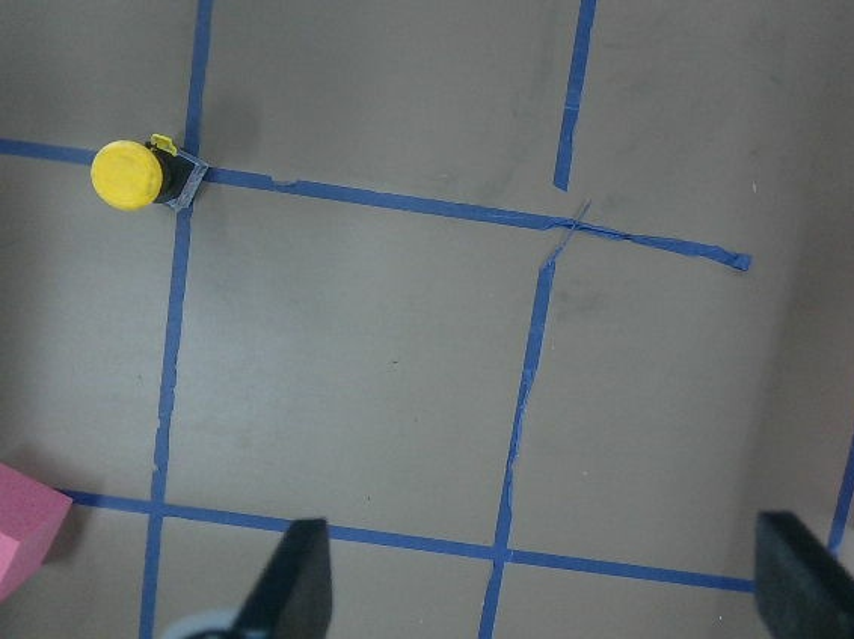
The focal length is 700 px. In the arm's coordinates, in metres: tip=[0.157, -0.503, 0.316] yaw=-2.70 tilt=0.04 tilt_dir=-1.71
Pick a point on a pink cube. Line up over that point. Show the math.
Pink cube: at (32, 507)
Going straight down, the gripper lands at: (498, 332)
Gap right in the picture ≈ -0.310 m
Gap up in the picture ≈ -0.107 m
Picture right, in the arm's axes = (cos(yaw), sin(yaw)) = (cos(-2.70), sin(-2.70)) = (-0.904, -0.427)
Picture up, in the arm's axes = (-sin(yaw), cos(yaw)) = (0.427, -0.904)
Move = gap right * picture right + gap up * picture up = -0.310 * (-0.904, -0.427) + (-0.107) * (0.427, -0.904) = (0.235, 0.229) m
New position = tip + move = (0.157, -0.503) + (0.235, 0.229) = (0.392, -0.274) m
Distance to move = sqrt(0.235^2 + 0.229^2) = 0.328 m
Lined up already (within 0.02 m)? 0.328 >= 0.02, so no
